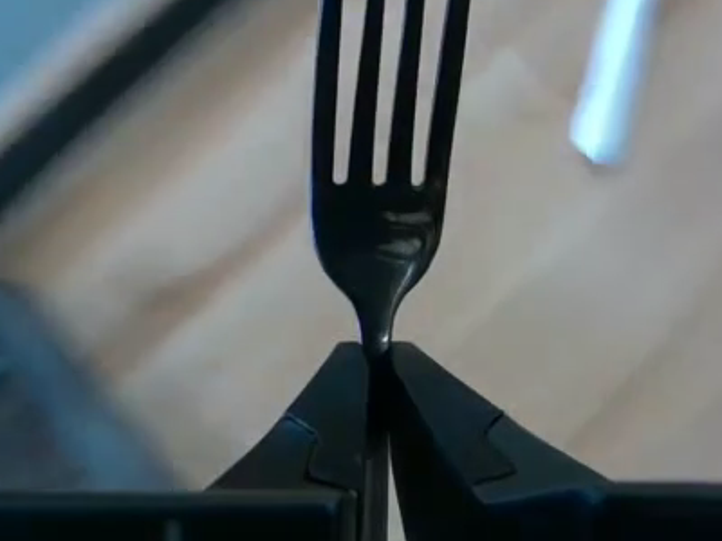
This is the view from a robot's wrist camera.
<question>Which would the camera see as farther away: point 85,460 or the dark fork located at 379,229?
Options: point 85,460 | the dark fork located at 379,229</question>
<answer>point 85,460</answer>
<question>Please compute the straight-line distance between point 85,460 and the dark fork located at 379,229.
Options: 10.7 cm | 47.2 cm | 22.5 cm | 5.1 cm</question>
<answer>22.5 cm</answer>
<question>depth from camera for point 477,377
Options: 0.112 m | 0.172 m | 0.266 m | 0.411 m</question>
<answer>0.266 m</answer>
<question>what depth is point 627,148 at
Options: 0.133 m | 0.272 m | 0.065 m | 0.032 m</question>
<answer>0.272 m</answer>
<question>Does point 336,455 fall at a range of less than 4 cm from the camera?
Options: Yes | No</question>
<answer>No</answer>
